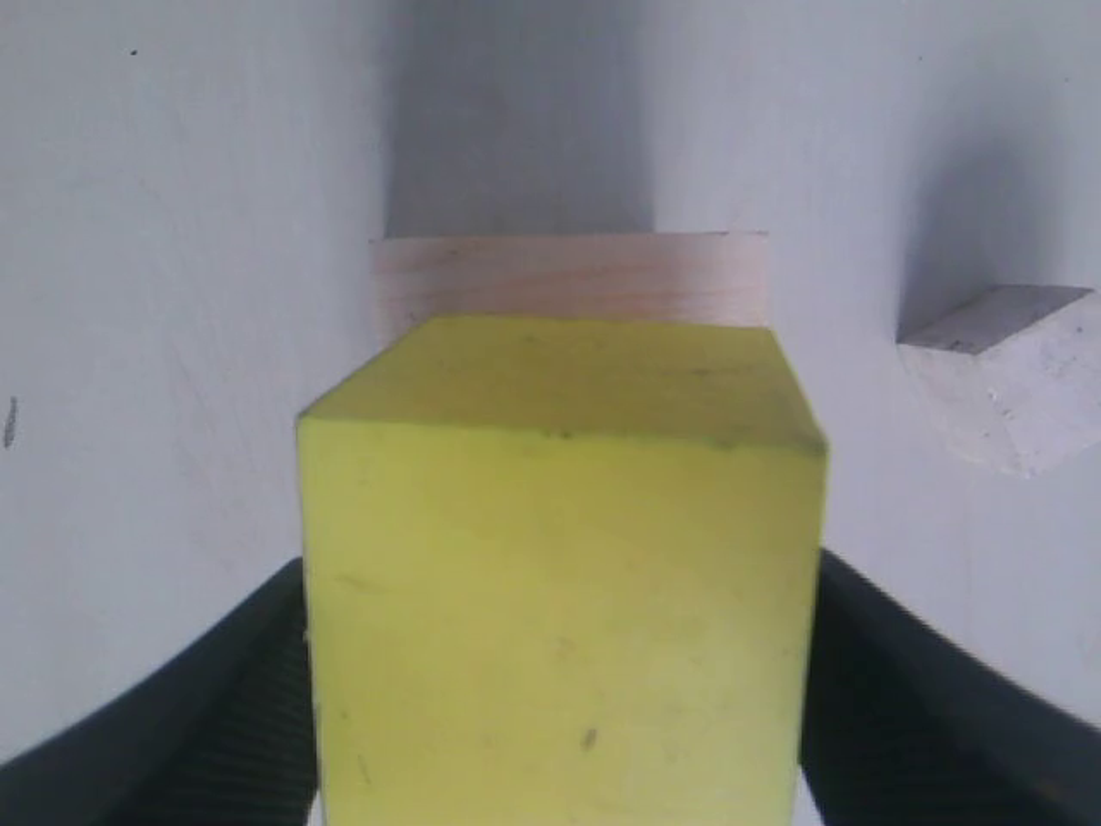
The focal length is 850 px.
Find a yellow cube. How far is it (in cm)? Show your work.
Pixel: (563, 515)
Edge pixels: (307, 571), (816, 571)
Apparent span = 816 - 307 = 509 px
Real span ~ 5.8 cm
Distance from the camera = focal length * real span / apparent span = 850 * 5.8 / 509 = 9.7 cm
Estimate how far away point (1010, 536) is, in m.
0.280
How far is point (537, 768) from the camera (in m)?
0.103
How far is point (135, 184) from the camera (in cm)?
22.7
